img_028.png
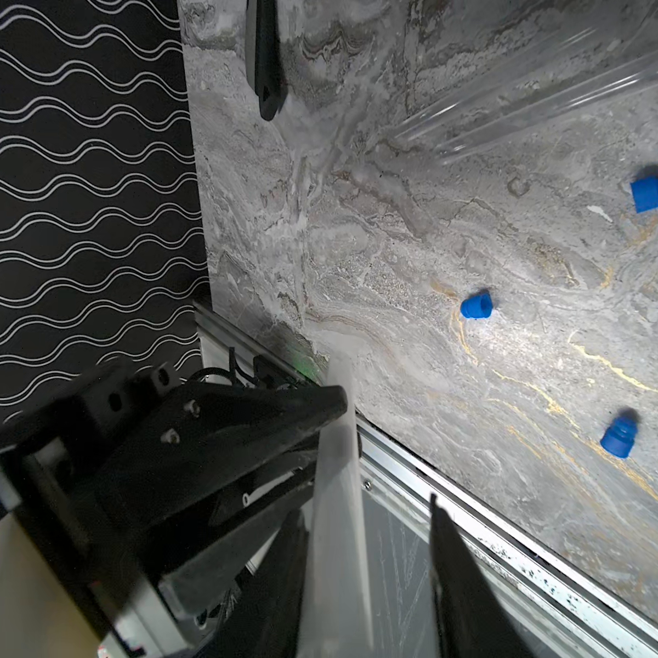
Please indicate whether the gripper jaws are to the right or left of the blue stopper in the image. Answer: left
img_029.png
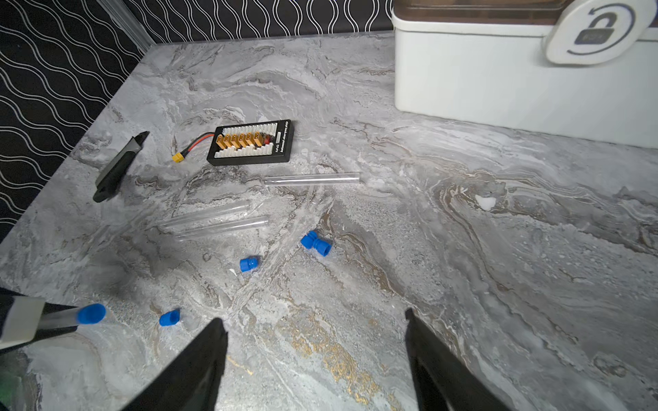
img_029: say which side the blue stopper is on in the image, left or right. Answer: left
